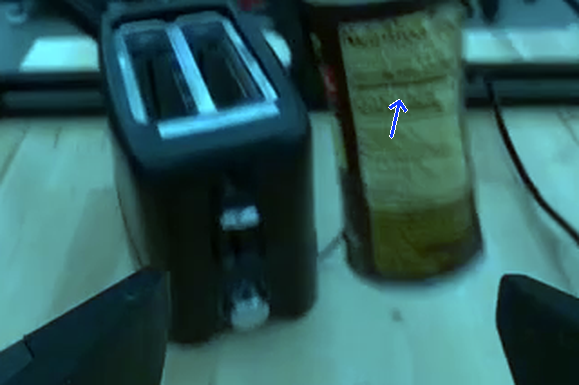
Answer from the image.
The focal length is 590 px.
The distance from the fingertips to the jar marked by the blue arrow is 7.3cm.
